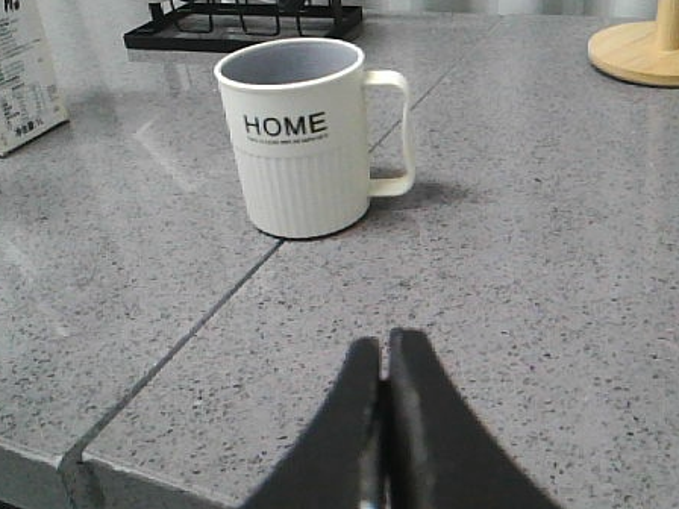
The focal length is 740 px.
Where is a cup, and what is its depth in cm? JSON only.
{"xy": [291, 93], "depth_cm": 38.3}
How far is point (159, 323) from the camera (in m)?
0.38
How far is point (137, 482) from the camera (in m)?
0.30
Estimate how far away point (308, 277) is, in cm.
40.2
